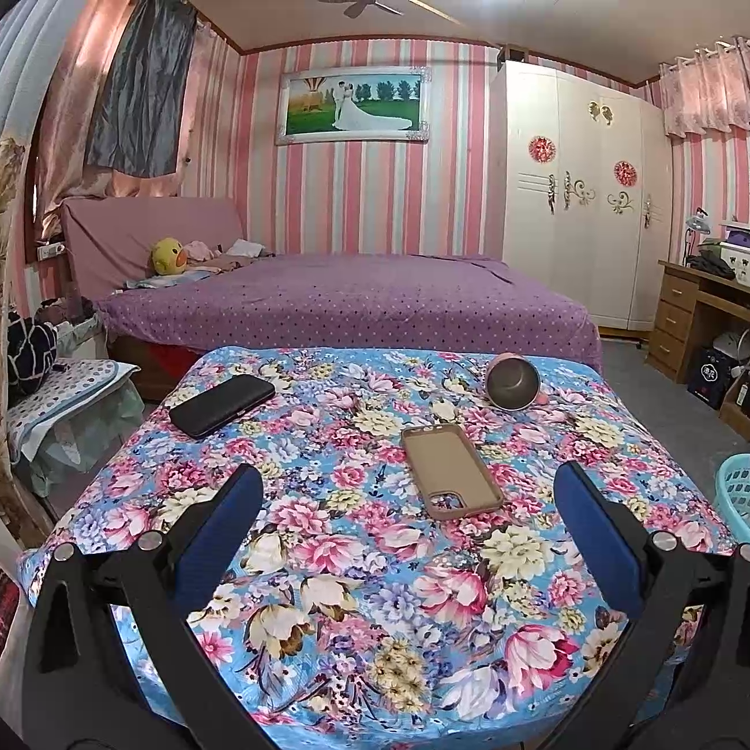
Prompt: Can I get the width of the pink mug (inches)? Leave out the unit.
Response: 3.1

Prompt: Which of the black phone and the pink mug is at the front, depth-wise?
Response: black phone

